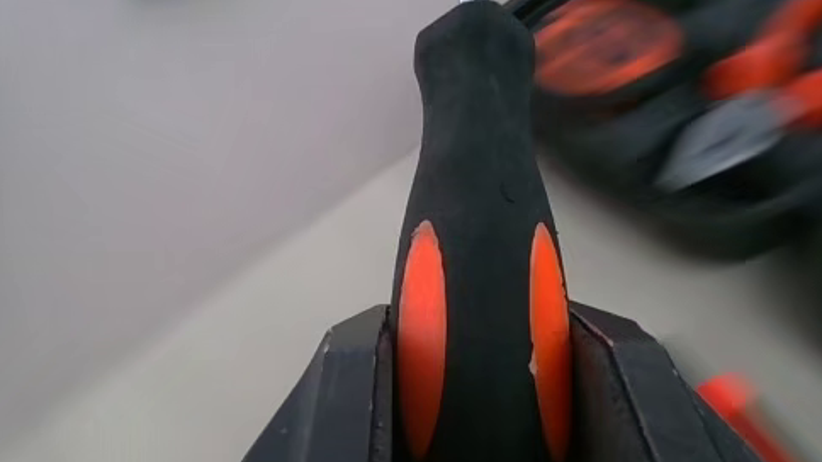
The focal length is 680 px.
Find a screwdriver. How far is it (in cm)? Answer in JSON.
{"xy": [478, 320], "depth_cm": 7.9}
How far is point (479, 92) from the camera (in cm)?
9.3
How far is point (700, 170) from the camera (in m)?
0.212
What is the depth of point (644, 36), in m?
0.253
